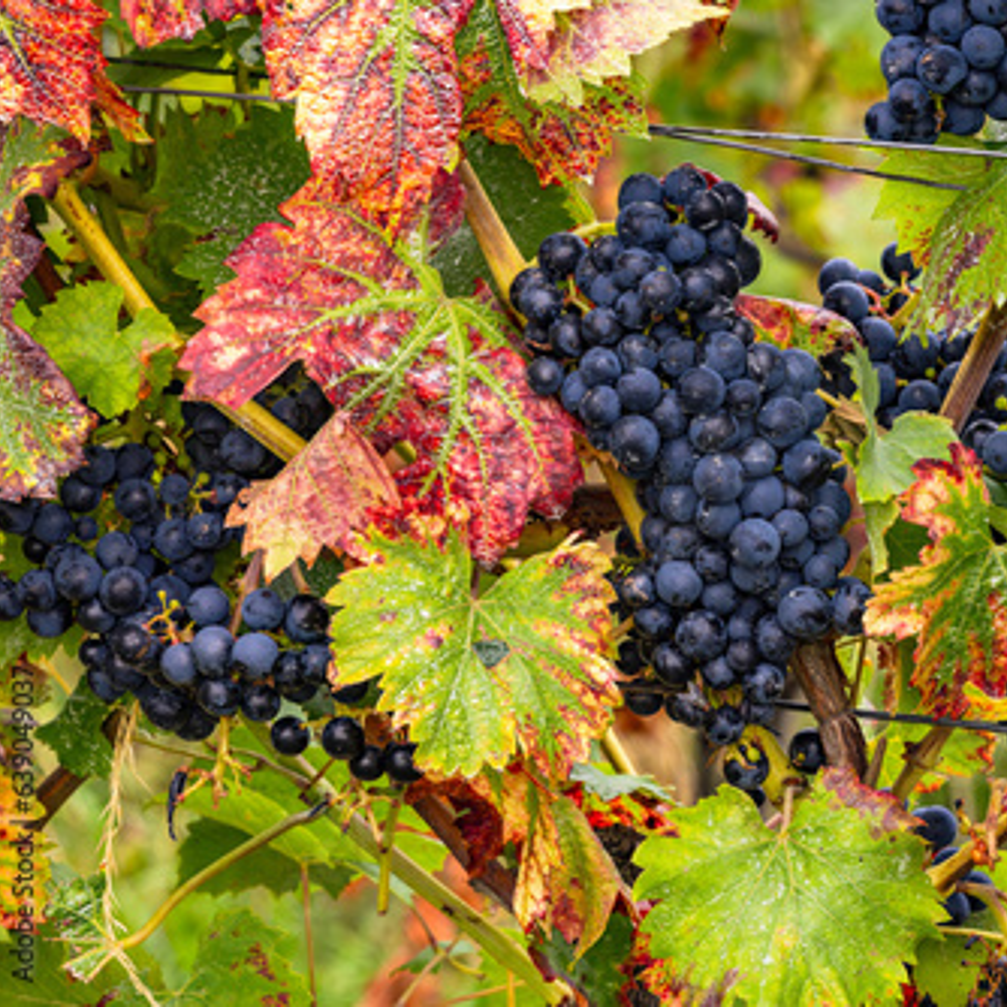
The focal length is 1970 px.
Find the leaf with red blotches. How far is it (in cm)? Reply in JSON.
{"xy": [393, 360], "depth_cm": 58.2}
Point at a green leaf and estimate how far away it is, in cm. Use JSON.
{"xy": [450, 670], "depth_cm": 57.0}
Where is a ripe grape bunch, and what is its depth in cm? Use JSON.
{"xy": [694, 450], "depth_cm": 58.2}
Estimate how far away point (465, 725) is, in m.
0.56
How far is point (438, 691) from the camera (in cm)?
56.6
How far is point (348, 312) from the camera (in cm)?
58.1
